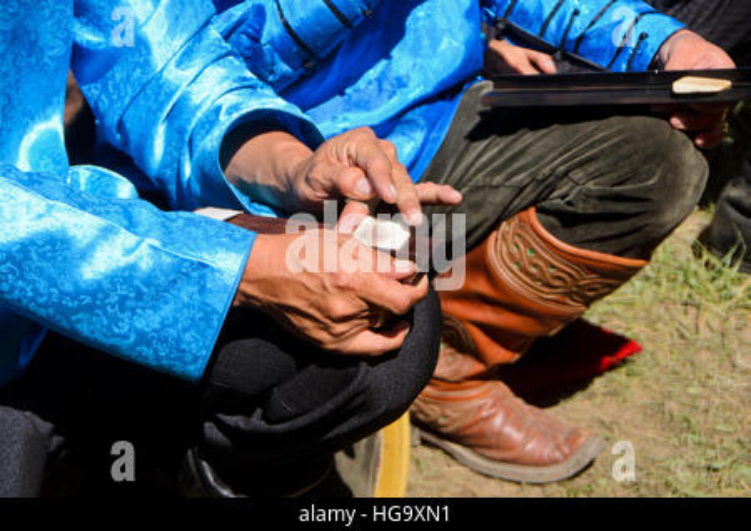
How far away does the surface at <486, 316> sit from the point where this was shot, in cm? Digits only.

122.6

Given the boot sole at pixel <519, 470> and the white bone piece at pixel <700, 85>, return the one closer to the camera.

white bone piece

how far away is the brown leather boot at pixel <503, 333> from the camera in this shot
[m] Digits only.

1.240

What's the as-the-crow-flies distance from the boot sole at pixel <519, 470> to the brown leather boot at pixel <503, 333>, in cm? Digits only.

20.7

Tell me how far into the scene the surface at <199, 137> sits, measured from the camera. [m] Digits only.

1.045

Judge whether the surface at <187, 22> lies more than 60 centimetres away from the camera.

Yes

